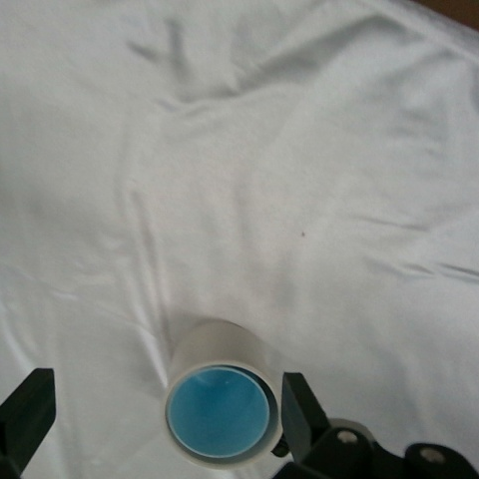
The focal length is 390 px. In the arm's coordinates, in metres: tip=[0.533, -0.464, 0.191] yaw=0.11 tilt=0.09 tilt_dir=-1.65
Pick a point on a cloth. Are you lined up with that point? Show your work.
Cloth: pixel (171, 150)
Going straight down, the gripper lands at: (186, 273)
Error right in the picture ≈ -0.010 m
Error up in the picture ≈ 0.112 m
Picture right, in the arm's axes = (cos(yaw), sin(yaw)) = (cos(0.11), sin(0.11)) = (0.994, 0.110)
Picture up, in the arm's axes = (-sin(yaw), cos(yaw)) = (-0.110, 0.994)
Move = error right × picture right + error up × picture up = -0.010 × (0.994, 0.110) + 0.112 × (-0.110, 0.994) = (-0.022, 0.110) m
Target = tip + move = (0.533, -0.464) + (-0.022, 0.110) = (0.511, -0.354) m
Length of the move = √((-0.022)² + 0.110²) = 0.112 m
Lined up (within 0.02 m)? 0.112 ≥ 0.02, so no
